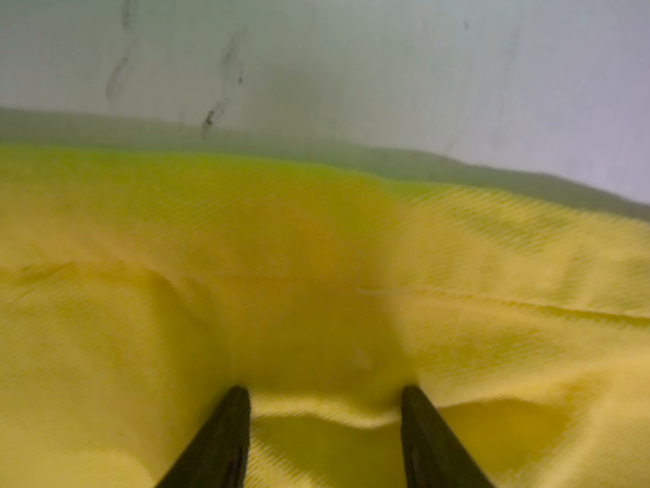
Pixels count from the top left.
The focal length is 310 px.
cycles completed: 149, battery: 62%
Input: Need depth of the point at column 593, row 282 from the camera.
Output: around 0.085 meters
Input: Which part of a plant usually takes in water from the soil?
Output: The roots
Input: What's the distance to the point at column 594, row 208 from the camera position?
Output: around 0.087 meters
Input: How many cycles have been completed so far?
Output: 149 cycles have been completed so far.
Input: Estimate depth: the fabric at pixel column 80, row 338.
Output: around 0.084 meters
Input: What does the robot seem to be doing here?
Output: It seems to be handling a piece of yellow cloth, perhaps to fold or move it.
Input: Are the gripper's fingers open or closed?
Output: The gripper is open, with a gap between its two fingers.
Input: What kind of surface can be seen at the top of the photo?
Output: A pale surface with dark scuffs
Input: What is the distance between the fabric at pixel column 80, row 338 and the point at column 594, row 208, measured point to point?
Output: around 0.147 meters
